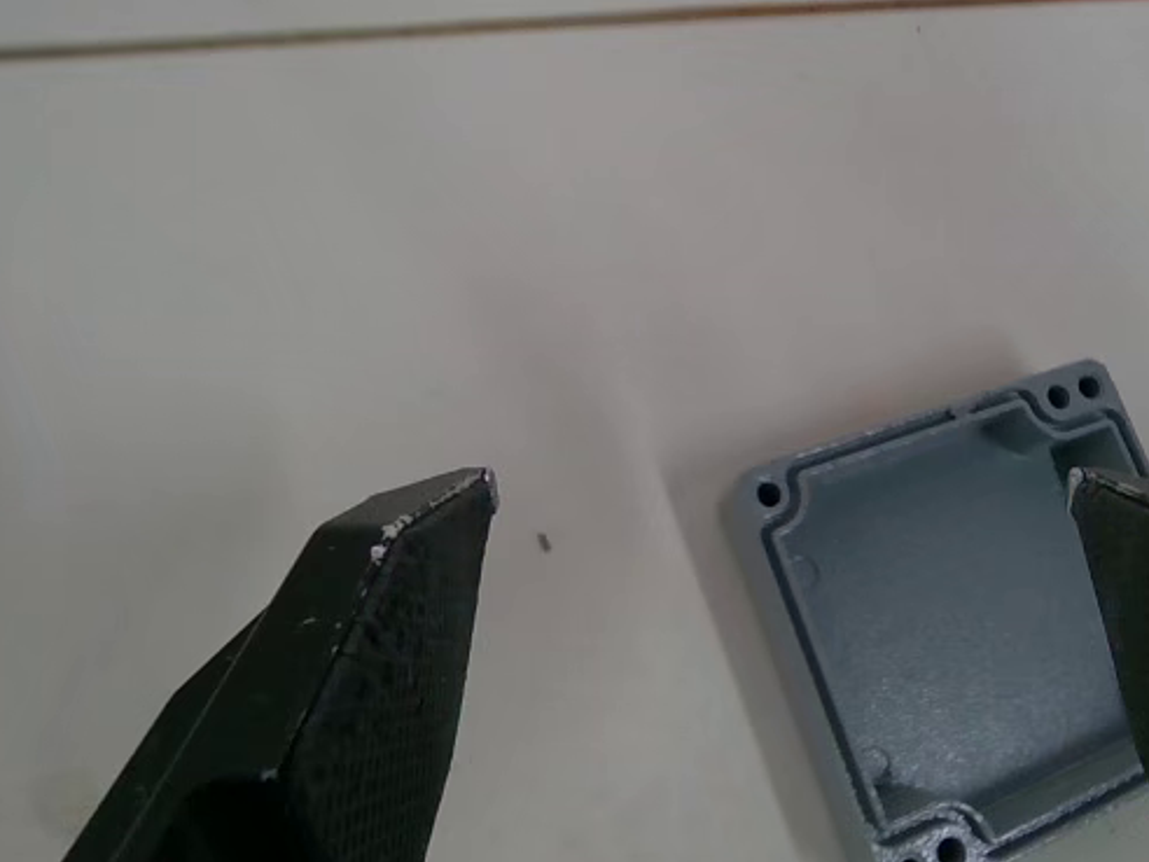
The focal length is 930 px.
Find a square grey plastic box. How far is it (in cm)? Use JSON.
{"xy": [911, 557], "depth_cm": 17.0}
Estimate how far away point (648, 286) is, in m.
0.183
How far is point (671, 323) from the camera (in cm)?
18.1
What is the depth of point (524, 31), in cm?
19.7
